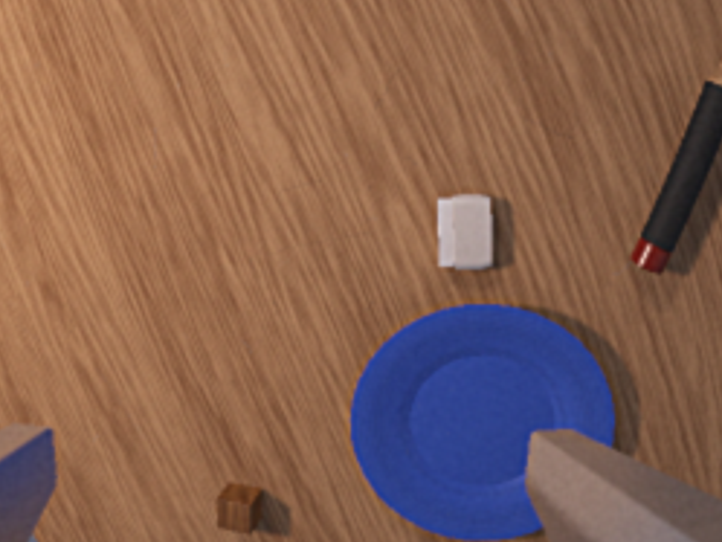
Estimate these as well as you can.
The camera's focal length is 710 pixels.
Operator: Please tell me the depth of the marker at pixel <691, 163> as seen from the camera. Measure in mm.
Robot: approx. 313 mm
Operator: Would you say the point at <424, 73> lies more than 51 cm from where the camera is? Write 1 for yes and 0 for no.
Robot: 0
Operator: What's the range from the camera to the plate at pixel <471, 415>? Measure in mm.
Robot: approx. 382 mm
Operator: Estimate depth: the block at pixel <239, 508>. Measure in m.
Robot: approx. 0.407 m
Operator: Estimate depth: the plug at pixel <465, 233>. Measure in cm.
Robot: approx. 35.2 cm
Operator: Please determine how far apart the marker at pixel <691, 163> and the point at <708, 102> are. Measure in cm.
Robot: approx. 3.0 cm
